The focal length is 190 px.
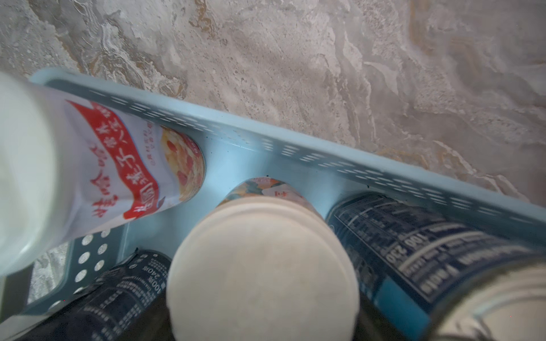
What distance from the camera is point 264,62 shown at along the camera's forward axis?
0.550ft

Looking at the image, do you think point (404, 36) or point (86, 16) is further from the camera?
point (86, 16)

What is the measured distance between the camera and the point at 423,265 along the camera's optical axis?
7.5cm

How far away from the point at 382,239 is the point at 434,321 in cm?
4.1

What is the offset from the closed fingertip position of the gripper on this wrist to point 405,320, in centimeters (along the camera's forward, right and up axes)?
(-2.7, 5.0, 0.0)

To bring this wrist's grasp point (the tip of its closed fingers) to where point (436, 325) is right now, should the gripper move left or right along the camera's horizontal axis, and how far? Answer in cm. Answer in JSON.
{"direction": "right", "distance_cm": 5.3}

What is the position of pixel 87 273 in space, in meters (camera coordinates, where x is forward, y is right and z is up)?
(0.158, -0.147, -0.081)

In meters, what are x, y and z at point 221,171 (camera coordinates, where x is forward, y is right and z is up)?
(0.175, -0.039, -0.002)

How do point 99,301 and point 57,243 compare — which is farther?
point 99,301

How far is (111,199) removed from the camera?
0.082 meters

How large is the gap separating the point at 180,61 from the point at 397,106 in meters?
0.194

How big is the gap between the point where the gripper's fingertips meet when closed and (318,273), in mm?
48

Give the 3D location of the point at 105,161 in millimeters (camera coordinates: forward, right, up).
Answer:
(80, -66, 3)

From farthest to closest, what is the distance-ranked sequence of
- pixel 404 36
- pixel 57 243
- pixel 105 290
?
pixel 404 36 > pixel 105 290 > pixel 57 243

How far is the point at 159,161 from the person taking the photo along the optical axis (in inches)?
4.60

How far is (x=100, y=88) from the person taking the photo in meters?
0.095

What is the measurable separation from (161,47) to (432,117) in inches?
9.60

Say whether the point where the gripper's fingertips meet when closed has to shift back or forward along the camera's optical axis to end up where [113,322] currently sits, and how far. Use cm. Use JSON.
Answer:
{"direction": "forward", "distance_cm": 2.1}

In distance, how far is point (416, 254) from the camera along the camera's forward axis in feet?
0.266

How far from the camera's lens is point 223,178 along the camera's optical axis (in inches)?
6.91

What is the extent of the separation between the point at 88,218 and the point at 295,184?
0.134 meters

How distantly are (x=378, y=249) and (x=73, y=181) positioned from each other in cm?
13.1

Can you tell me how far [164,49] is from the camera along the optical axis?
0.176 m

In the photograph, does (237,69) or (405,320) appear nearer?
(405,320)

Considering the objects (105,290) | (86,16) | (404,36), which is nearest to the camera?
(105,290)

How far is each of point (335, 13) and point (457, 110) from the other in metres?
0.125

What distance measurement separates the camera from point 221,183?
0.578 feet
